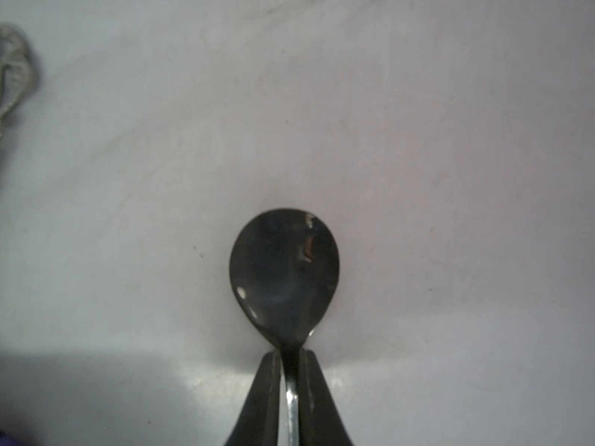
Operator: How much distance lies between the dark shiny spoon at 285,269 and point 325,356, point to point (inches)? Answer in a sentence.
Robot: The vector from the dark shiny spoon at 285,269 to point 325,356 has a length of 1.5 in.
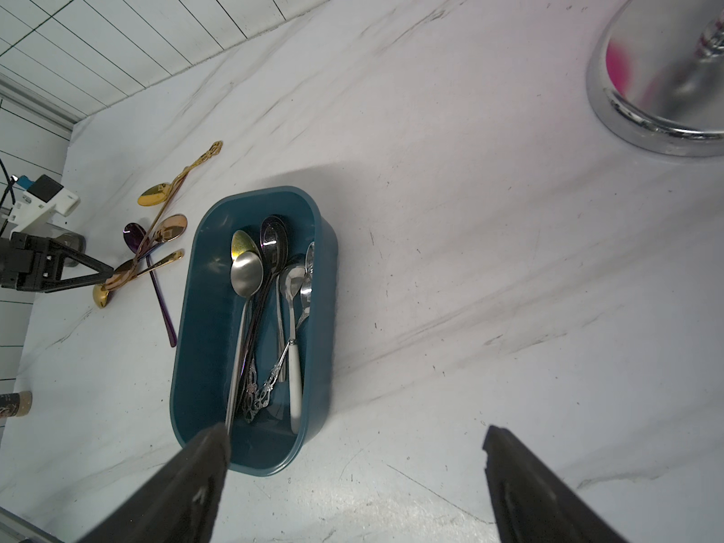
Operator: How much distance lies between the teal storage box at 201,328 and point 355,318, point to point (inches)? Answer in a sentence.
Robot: The vector from the teal storage box at 201,328 to point 355,318 has a length of 6.8 in.
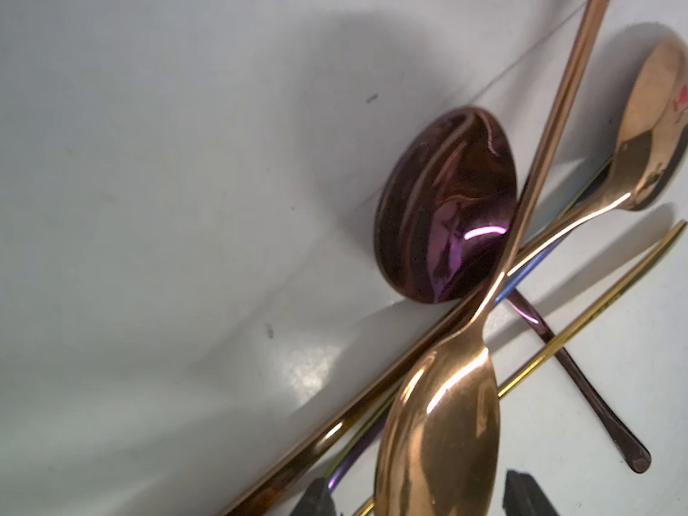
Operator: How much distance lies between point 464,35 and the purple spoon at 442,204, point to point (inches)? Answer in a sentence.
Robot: The vector from point 464,35 to the purple spoon at 442,204 has a length of 1.4 in.
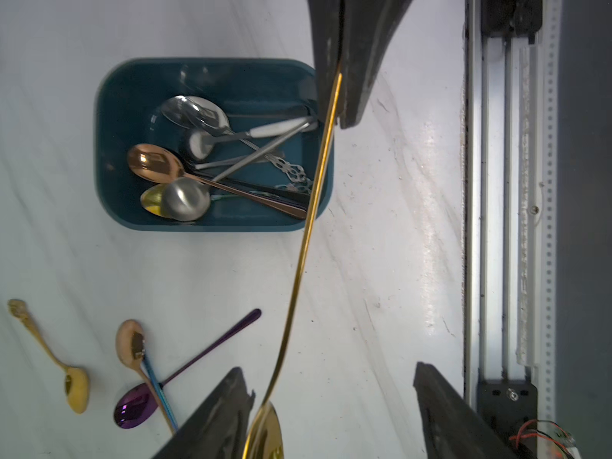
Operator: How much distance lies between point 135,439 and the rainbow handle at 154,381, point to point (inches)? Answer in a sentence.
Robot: The vector from point 135,439 to the rainbow handle at 154,381 has a length of 3.0 in.
